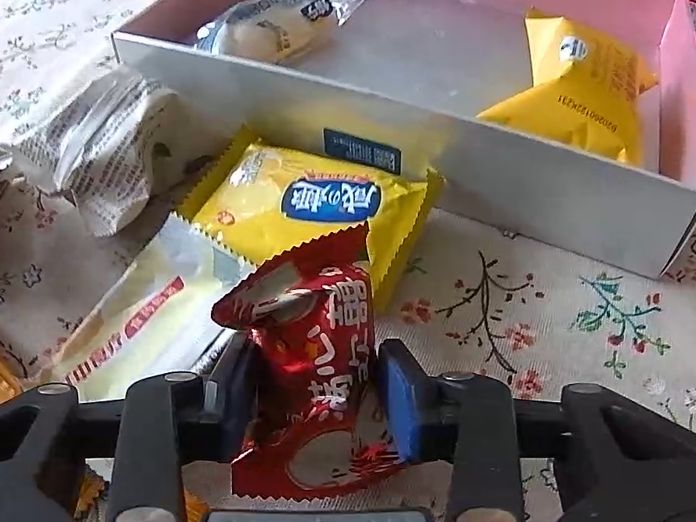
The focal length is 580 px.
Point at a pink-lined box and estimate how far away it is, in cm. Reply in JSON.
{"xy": [433, 48], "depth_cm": 30.4}
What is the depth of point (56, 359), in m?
0.169
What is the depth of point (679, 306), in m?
0.187
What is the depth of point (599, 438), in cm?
7.0
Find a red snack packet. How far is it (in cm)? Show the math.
Position in the image: (306, 307)
Opposite edges: (284, 252), (318, 497)
Apparent size = √((318 - 284)² + (497 - 252)²) = 247 px
True size ≈ 5.5 cm
Depth = focal length · true size / apparent size = 580 · 5.5 / 247 = 12.9 cm
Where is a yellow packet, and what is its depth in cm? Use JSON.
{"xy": [262, 201], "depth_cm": 20.2}
